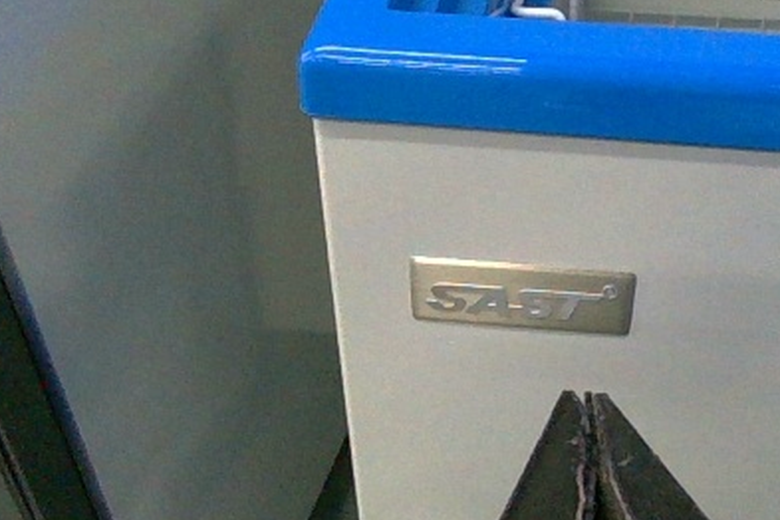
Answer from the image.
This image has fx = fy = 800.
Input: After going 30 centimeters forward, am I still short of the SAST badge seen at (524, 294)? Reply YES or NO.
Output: NO.
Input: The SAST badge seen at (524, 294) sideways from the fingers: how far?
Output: The left-right offset of the SAST badge seen at (524, 294) with respect to the end effector is 0.3 centimeters left.
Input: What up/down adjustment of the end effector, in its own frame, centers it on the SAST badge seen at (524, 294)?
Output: The gripper's vertical error to the SAST badge seen at (524, 294), expressed in its own frame, is 7.4 centimeters down.
